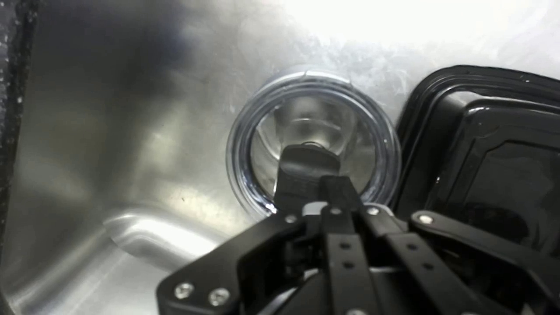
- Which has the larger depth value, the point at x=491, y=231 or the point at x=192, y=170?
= point at x=192, y=170
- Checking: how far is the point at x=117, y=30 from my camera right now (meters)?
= 0.200
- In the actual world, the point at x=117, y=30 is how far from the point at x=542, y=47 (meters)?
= 0.295
